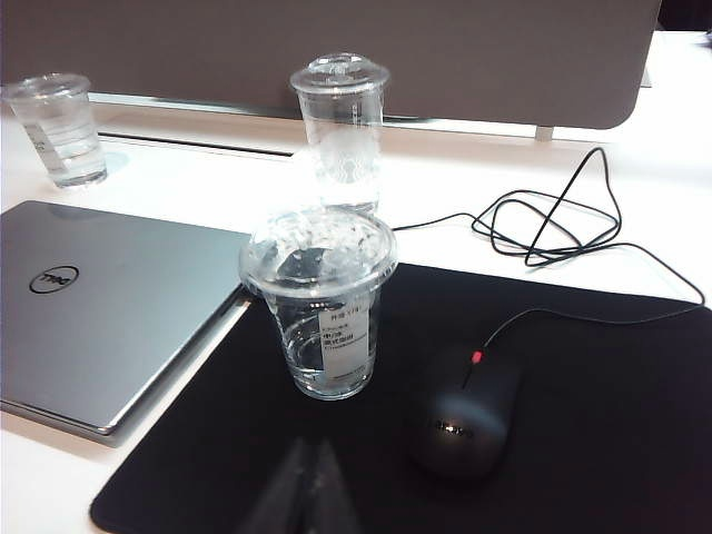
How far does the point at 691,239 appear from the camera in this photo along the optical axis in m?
0.474

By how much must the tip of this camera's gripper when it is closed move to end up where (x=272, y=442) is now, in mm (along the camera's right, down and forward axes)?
(-47, 73, 219)

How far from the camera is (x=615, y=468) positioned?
11.27 inches

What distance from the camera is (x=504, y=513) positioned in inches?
10.61

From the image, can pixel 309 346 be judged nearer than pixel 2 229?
Yes

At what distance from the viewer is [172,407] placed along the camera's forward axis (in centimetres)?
34.2

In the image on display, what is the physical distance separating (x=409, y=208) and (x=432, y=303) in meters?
0.169

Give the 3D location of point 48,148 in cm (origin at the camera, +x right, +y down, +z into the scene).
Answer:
(-37.3, -13.9, 60.3)

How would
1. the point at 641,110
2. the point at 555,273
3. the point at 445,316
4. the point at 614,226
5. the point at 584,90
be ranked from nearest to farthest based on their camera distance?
the point at 445,316
the point at 555,273
the point at 614,226
the point at 584,90
the point at 641,110

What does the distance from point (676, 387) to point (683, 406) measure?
0.016 meters

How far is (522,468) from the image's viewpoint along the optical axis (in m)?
0.290

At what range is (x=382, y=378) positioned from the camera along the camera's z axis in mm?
351

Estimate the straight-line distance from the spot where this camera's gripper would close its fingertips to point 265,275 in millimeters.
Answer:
194

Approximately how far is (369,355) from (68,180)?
505mm

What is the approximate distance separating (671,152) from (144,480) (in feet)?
2.182

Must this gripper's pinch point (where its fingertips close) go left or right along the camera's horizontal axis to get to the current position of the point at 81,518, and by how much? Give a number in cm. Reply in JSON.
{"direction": "left", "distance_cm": 14.8}

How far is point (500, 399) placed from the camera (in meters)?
0.300

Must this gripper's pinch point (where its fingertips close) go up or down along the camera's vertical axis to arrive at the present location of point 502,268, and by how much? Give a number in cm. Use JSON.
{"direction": "up", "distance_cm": 3.4}

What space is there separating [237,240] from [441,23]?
0.388 m

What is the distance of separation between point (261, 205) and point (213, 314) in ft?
0.696

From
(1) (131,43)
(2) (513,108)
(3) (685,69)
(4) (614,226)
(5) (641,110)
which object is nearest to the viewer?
(4) (614,226)

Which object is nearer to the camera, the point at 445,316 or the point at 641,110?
the point at 445,316

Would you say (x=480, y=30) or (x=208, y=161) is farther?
(x=208, y=161)

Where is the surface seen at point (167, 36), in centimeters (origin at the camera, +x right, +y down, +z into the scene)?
(-30.5, -35.8, 79.5)

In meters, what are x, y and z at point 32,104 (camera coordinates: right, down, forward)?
(-0.371, -0.182, 0.571)

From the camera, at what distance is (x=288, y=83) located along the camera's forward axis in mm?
771

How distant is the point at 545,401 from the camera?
328 millimetres
